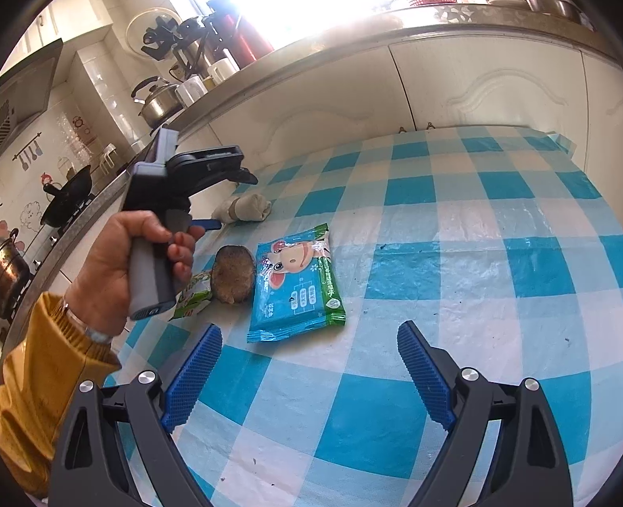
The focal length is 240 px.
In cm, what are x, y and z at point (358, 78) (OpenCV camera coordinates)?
(7.7, -29.2, 32.7)

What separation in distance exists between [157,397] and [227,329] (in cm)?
15.1

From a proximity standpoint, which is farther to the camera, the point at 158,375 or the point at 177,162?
the point at 177,162

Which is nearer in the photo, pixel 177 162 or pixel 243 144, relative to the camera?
pixel 177 162

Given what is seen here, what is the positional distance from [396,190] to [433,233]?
8.6cm

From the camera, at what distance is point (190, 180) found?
218 mm

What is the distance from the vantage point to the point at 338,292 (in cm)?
17.9

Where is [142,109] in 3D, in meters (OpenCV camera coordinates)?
(-0.668, -0.574, 0.668)

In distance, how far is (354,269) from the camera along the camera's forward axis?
19.8 cm

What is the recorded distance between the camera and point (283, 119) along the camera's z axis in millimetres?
424

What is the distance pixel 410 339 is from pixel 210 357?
0.090 metres

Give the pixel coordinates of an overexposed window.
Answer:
(310,16)

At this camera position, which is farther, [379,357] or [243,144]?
[243,144]

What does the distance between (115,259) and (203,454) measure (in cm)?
16.3

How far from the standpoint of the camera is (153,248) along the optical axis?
0.569 ft

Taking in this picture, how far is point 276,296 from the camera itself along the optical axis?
19.3cm

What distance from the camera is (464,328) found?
4.88 inches

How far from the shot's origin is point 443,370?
0.071m
